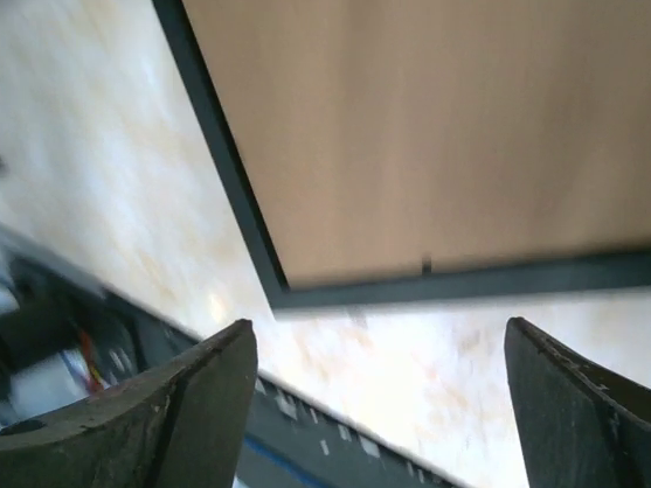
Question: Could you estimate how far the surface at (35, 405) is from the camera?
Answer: 57.5 centimetres

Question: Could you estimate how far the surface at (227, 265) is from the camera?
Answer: 32.5 centimetres

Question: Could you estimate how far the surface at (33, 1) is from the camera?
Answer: 35.5 centimetres

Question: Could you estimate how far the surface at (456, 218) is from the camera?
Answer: 20.8 centimetres

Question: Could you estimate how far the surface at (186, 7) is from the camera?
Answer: 26.7 centimetres

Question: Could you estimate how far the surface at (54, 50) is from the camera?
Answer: 36.1 centimetres

